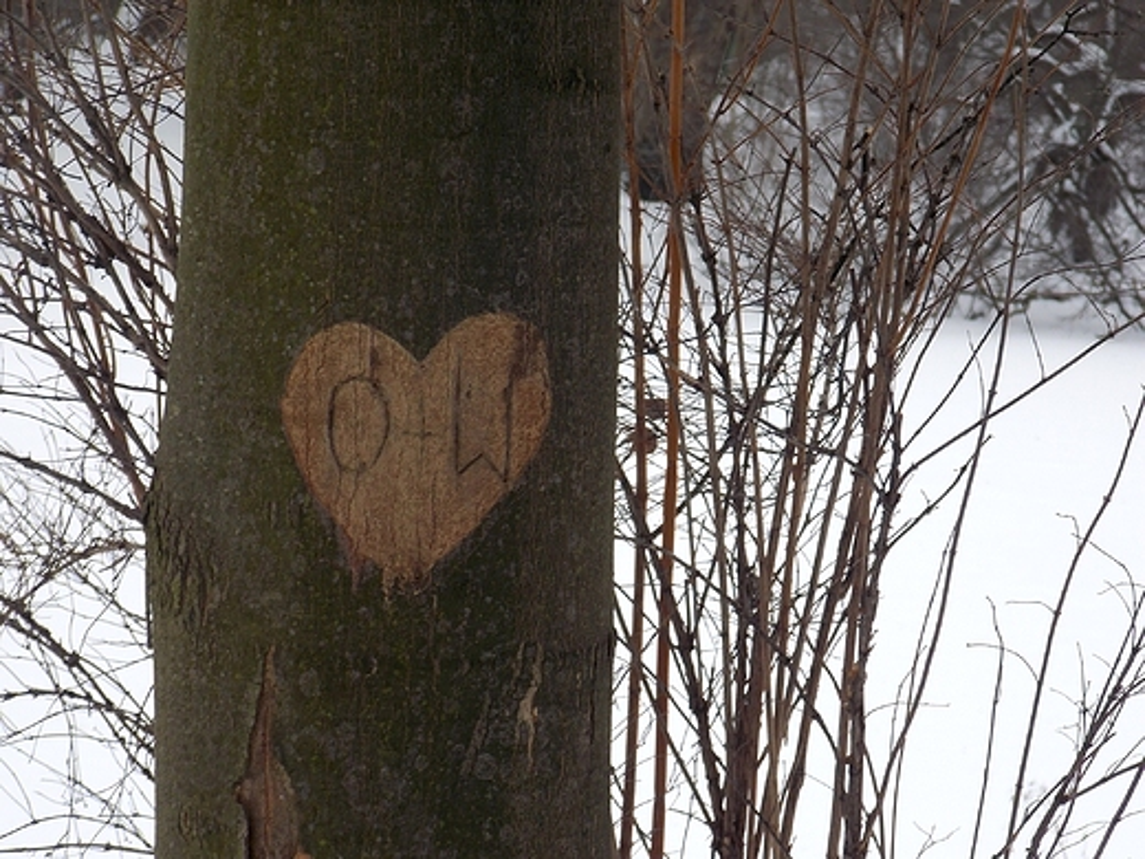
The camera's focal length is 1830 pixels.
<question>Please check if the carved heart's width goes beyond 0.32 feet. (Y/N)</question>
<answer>Y</answer>
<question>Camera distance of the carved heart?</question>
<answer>The camera is 4.2 feet from the carved heart.</answer>
